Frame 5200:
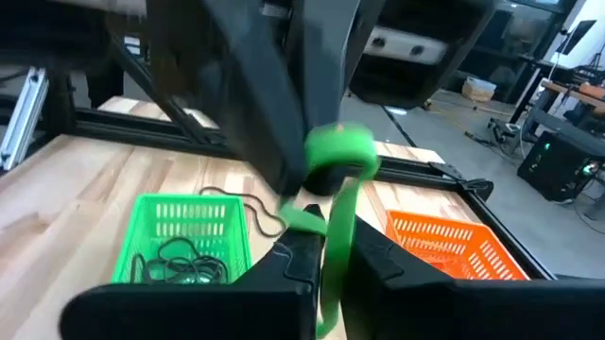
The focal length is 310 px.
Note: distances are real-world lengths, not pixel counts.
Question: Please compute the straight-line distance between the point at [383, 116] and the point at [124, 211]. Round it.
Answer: Just about 3.6 metres.

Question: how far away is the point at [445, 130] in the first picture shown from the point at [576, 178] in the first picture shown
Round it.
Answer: That's roughly 1.4 metres.

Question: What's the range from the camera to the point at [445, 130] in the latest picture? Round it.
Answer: Looks like 3.8 metres.

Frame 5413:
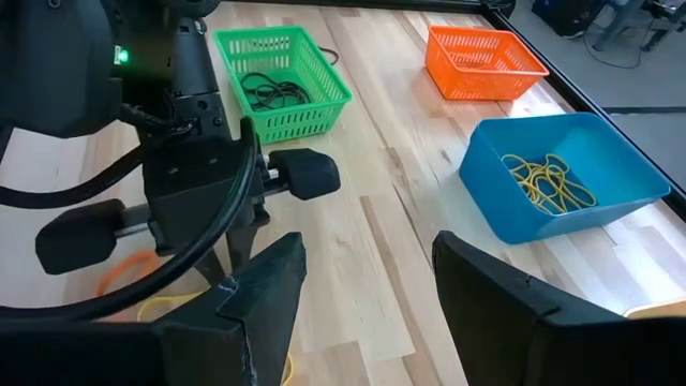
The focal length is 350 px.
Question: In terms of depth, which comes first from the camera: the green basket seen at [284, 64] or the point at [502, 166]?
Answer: Looks like the point at [502, 166].

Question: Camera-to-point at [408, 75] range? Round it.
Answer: I'd say 0.5 metres.

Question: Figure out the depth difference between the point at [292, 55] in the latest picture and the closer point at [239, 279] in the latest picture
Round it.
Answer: Depth difference is 0.4 metres.

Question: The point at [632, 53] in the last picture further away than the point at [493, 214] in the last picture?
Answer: Yes.

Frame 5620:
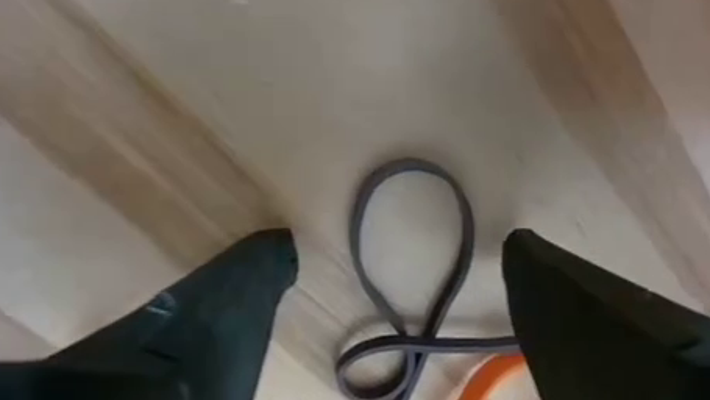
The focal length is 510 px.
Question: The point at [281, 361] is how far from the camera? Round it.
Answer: I'd estimate 0.1 metres.

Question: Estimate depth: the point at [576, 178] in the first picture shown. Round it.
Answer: It's roughly 2.6 metres from the lens.

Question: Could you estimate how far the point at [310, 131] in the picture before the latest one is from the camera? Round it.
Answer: Close to 0.4 metres.

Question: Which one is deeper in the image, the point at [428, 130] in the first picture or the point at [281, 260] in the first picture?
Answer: My answer is the point at [428, 130] in the first picture.

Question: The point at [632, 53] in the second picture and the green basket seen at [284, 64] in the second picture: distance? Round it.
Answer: It's about 3.7 metres.

